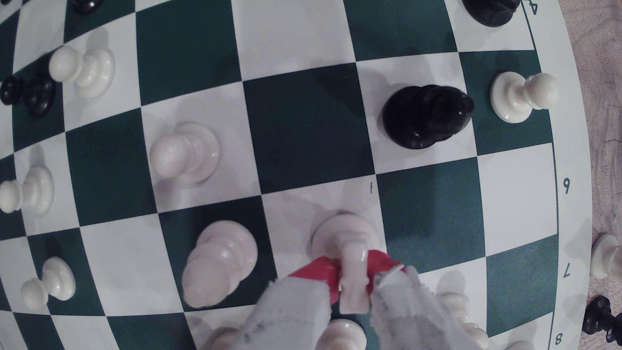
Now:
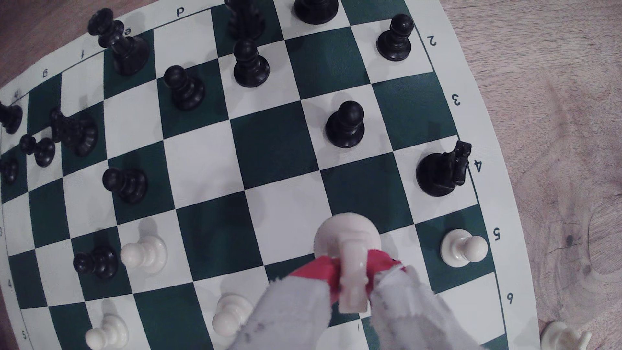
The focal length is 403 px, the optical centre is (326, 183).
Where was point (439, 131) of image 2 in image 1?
out of view
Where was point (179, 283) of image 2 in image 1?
[121, 111]
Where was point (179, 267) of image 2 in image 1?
[125, 88]
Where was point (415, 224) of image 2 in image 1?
[459, 53]
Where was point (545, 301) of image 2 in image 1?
[600, 203]
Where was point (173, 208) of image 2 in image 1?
[132, 13]
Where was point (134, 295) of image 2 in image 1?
[65, 134]
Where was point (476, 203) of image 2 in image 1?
[533, 50]
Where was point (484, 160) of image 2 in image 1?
[539, 5]
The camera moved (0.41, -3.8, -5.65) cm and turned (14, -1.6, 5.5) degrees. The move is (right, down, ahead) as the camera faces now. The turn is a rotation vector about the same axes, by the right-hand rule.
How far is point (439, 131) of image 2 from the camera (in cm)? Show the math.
Match in image 1: out of view, so can't triangulate
Depth by eye ~ 19.8 cm
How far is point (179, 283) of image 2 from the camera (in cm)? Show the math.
Match in image 1: (121, 111)
Lens distortion: too large to triangulate
Depth by eye ~ 18.0 cm
